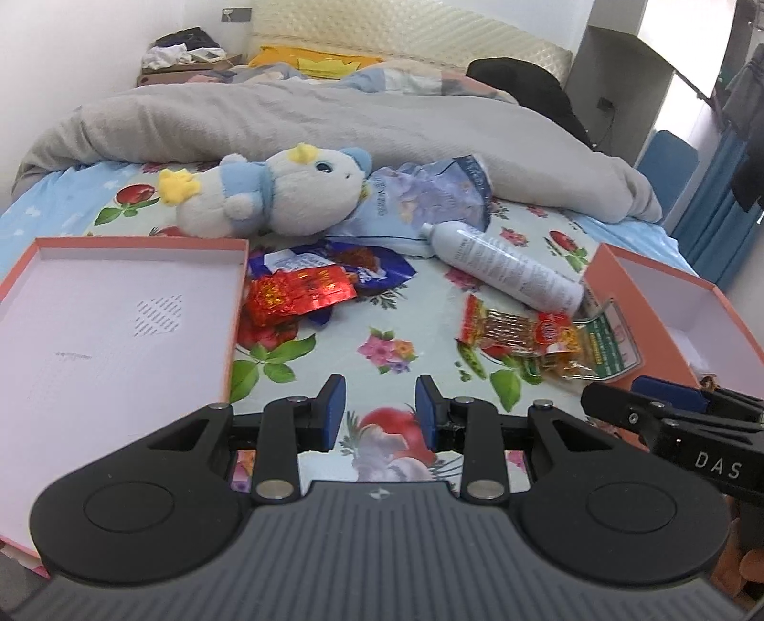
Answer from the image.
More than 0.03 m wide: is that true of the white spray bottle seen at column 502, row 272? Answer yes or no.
yes
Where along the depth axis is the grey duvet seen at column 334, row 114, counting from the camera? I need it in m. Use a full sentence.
The depth of the grey duvet seen at column 334, row 114 is 0.657 m.
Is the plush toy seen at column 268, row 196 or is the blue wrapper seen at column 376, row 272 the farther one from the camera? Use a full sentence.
Of the plush toy seen at column 268, row 196 and the blue wrapper seen at column 376, row 272, the more distant from the viewpoint is the blue wrapper.
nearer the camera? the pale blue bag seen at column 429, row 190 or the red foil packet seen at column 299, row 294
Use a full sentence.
Of the pale blue bag seen at column 429, row 190 and the red foil packet seen at column 299, row 294, the lower depth value goes to the red foil packet.
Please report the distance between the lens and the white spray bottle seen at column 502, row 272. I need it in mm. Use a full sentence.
In this image, the depth of the white spray bottle seen at column 502, row 272 is roughly 431 mm.
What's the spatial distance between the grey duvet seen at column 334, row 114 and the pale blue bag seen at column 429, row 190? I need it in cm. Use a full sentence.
A straight line from the grey duvet seen at column 334, row 114 to the pale blue bag seen at column 429, row 190 would be 33.8 cm long.
